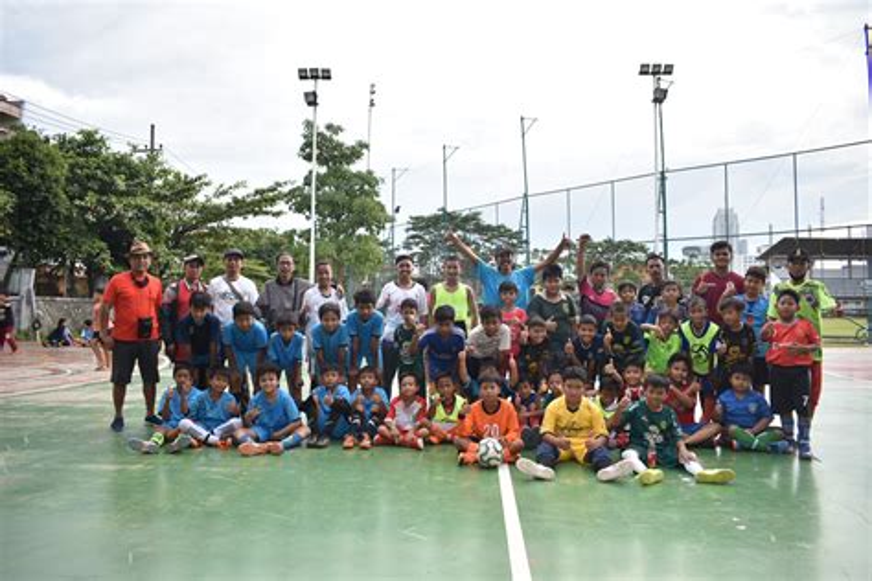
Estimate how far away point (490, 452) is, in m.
5.637
